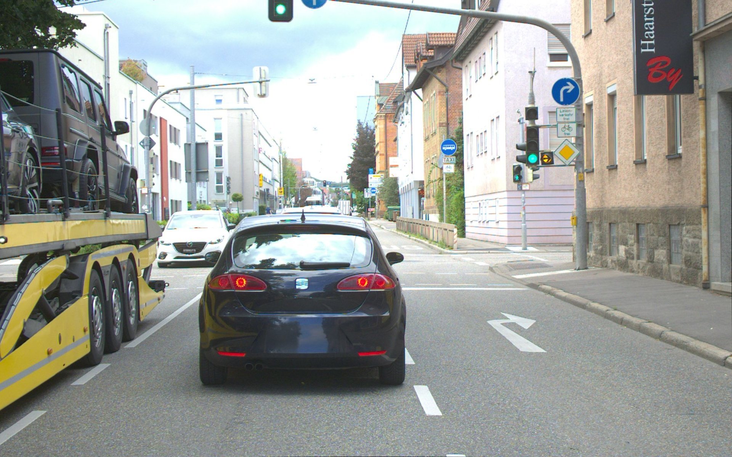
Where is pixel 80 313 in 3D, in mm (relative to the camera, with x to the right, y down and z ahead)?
(-2491, 787, 11490)

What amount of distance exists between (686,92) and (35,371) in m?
12.9

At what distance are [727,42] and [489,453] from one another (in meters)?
12.4

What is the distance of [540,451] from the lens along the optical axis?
8298 mm

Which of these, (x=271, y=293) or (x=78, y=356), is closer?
(x=271, y=293)

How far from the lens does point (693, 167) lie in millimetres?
21184

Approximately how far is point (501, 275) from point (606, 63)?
5.11 m

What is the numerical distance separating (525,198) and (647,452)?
3458 cm

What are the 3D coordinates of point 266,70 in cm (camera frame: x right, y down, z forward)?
(-327, -511, 4382)

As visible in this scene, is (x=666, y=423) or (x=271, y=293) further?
(x=271, y=293)

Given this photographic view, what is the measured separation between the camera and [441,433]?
887cm

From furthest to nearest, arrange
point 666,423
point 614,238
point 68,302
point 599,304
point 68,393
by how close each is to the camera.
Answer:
point 614,238 > point 599,304 > point 68,302 > point 68,393 > point 666,423

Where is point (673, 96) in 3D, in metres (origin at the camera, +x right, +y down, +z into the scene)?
(4.72, -1.93, 19.94)

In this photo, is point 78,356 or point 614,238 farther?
point 614,238

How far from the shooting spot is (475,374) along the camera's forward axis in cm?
1185

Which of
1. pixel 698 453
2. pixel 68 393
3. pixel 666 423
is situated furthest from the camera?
pixel 68 393

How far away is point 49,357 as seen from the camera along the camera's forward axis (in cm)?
1024

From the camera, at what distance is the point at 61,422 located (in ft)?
31.1

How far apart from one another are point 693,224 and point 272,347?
12.6 m

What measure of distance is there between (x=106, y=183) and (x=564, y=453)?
8257 mm

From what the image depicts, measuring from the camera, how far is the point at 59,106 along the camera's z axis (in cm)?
1467

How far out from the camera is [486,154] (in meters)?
51.4

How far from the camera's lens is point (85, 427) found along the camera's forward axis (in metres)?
9.25
